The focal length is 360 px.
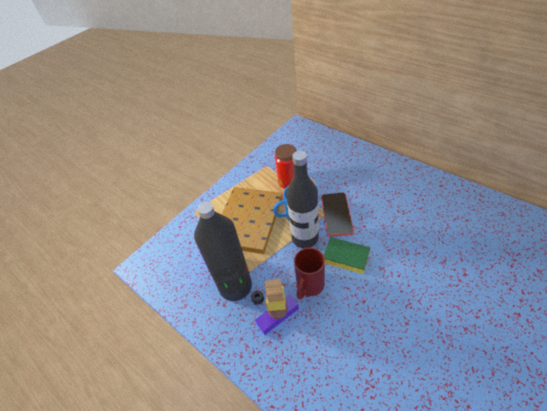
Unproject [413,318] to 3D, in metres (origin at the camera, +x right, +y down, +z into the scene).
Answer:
(0.320, 0.258, 0.815)

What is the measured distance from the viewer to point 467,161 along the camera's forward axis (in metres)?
1.07

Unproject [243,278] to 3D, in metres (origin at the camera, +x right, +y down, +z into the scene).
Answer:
(-0.072, 0.173, 0.840)

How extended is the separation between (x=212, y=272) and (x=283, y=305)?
0.17m

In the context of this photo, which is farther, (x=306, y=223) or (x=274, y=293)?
(x=306, y=223)

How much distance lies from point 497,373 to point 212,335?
611 mm

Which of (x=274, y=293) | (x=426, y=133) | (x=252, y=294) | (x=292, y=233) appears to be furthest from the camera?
(x=426, y=133)

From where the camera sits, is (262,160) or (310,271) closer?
(310,271)

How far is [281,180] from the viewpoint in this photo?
108.8 centimetres

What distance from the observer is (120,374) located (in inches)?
66.25

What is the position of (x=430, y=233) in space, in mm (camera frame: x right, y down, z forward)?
(423, 75, 959)

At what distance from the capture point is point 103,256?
2.15 m

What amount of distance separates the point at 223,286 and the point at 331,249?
29.3 centimetres

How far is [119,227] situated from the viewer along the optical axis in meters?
2.29

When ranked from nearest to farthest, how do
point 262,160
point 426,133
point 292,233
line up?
point 292,233 < point 426,133 < point 262,160

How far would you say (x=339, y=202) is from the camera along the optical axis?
1052 mm

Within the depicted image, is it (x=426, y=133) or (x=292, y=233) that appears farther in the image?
(x=426, y=133)

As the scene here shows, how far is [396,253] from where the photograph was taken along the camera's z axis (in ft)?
3.05

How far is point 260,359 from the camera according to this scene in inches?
31.18

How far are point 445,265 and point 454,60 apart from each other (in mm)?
521

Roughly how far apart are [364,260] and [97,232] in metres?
1.94

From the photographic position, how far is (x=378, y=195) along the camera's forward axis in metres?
1.06

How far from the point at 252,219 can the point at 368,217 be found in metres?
0.33
